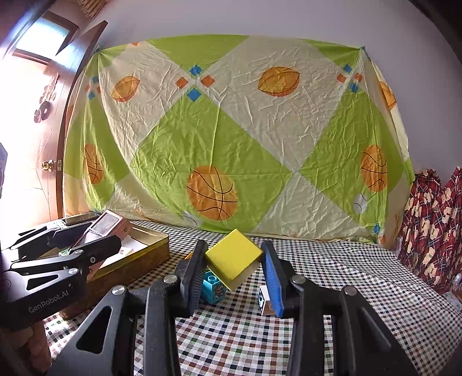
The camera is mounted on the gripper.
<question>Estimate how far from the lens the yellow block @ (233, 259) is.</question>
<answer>Depth: 10.2 centimetres.</answer>
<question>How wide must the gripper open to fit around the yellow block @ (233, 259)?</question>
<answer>That'd be about 3.1 centimetres.</answer>
